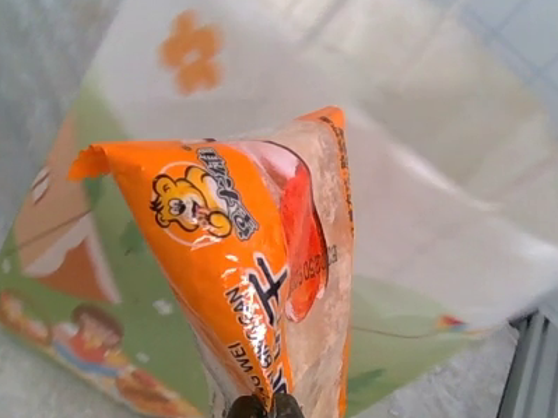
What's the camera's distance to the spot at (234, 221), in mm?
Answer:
Approximately 80 millimetres.
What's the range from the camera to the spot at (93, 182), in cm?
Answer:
Approximately 22.3 centimetres.
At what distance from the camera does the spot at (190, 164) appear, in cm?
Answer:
Approximately 7.9 centimetres.
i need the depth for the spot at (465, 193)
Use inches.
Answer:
Approximately 6.8 inches.
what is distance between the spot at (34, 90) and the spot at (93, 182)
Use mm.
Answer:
Approximately 295 millimetres.
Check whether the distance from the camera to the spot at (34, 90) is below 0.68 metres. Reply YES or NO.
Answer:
YES.
